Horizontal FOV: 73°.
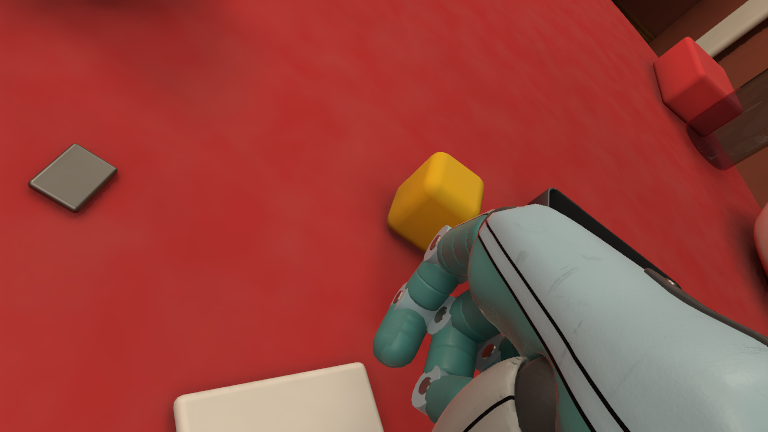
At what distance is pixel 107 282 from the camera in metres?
0.21

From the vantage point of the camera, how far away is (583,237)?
4.62 inches

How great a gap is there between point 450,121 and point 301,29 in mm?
138

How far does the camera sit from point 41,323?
0.628 feet

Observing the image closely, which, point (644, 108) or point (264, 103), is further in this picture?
point (644, 108)

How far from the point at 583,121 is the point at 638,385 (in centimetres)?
56.9

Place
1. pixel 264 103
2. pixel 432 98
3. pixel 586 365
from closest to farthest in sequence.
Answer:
pixel 586 365 → pixel 264 103 → pixel 432 98

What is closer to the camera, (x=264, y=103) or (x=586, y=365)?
(x=586, y=365)

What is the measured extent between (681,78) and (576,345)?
34.25 inches

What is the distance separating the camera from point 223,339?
226 mm

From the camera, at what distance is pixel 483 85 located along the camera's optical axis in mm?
498

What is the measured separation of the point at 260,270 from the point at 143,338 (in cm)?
6.3

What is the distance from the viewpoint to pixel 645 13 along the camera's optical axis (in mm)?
4155

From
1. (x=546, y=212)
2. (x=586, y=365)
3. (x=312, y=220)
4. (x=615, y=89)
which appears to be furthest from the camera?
(x=615, y=89)

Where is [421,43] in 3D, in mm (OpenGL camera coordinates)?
(34, 156, -472)

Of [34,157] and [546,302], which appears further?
[34,157]

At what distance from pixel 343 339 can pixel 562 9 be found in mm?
701

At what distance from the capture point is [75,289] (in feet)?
0.67

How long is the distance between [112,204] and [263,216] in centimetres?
7.1

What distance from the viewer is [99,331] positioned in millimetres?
201

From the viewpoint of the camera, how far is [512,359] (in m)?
0.10

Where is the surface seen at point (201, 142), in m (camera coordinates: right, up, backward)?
(-0.096, 0.039, -0.275)

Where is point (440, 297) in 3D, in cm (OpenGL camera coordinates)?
(2.0, -2.9, -18.7)
